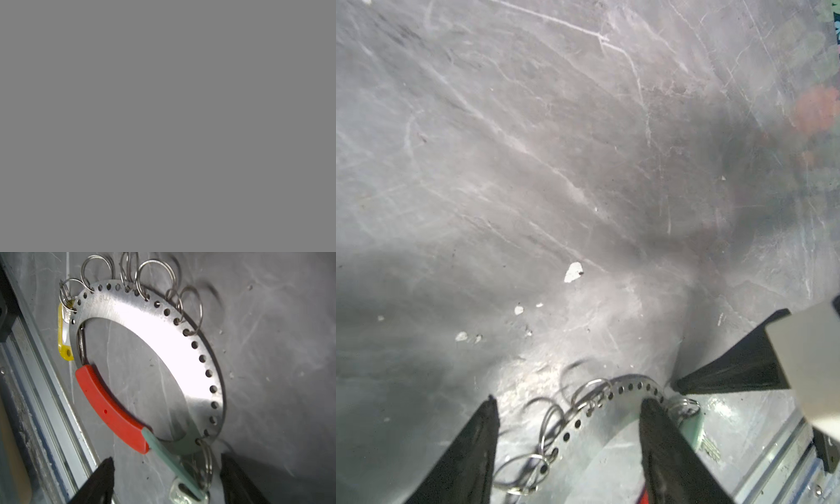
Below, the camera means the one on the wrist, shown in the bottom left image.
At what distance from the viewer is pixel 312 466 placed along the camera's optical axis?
0.082 meters

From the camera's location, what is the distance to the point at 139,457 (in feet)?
0.430

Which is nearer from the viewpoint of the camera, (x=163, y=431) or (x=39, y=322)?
(x=163, y=431)

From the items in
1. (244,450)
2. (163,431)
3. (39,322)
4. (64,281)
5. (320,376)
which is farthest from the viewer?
(39,322)

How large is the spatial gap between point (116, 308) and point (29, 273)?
4.88 inches

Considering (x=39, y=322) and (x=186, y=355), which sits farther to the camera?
(x=39, y=322)

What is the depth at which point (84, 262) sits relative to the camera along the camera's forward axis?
0.129 m

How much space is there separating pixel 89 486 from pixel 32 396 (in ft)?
0.535

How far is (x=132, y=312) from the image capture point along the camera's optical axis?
0.113m

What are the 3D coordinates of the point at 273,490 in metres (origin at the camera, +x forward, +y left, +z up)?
(0.092, -0.052, -0.052)

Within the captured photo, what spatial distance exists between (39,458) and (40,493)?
38 mm

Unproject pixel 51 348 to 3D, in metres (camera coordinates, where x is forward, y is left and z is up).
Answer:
(0.166, 0.110, 0.027)

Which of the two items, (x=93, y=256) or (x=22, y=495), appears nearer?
(x=93, y=256)

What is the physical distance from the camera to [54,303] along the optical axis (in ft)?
0.507

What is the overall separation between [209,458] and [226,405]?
31 mm

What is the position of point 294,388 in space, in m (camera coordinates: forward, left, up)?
(0.081, -0.056, -0.004)

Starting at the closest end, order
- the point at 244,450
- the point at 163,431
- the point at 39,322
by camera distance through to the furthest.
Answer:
1. the point at 244,450
2. the point at 163,431
3. the point at 39,322

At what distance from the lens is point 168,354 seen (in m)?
0.106

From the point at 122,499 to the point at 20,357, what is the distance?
0.573 feet

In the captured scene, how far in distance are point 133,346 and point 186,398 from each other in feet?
0.158

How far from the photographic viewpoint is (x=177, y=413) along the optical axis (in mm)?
111

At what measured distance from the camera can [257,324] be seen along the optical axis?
0.083 m

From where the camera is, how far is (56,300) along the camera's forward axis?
0.153 m
